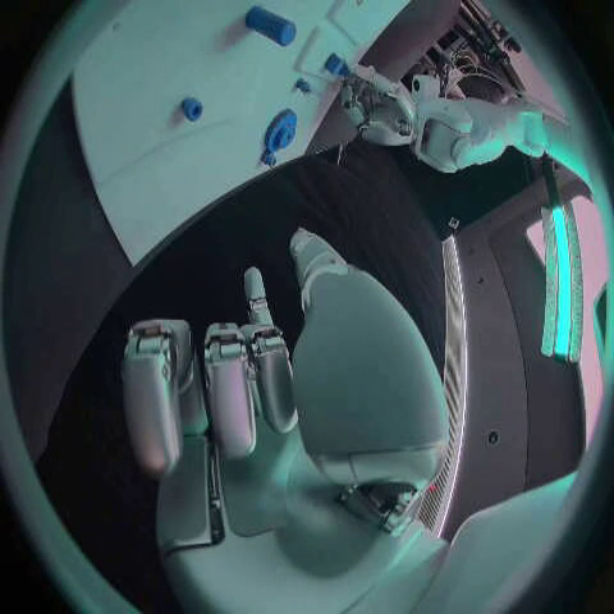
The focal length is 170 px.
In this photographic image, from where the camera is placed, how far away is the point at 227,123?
0.133 metres

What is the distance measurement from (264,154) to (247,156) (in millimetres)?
36

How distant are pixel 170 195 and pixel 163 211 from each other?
0.060 ft

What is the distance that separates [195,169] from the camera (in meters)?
0.146

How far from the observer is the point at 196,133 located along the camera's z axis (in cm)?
11.2

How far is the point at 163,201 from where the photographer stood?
13.4 centimetres

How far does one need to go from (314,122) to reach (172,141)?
29.4cm

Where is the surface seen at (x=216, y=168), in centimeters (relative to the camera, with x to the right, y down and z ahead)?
(-10.9, -14.0, 17.6)

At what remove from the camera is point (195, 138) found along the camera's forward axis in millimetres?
115

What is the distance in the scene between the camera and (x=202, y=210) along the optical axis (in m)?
0.215

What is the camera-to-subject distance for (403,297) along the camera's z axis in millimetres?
1087

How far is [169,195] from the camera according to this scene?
0.137 meters

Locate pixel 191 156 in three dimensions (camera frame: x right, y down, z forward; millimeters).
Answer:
(-113, -121, 128)

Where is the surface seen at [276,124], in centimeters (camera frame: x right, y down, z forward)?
(-3.7, -20.5, 19.1)

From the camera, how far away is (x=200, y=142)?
12.4cm
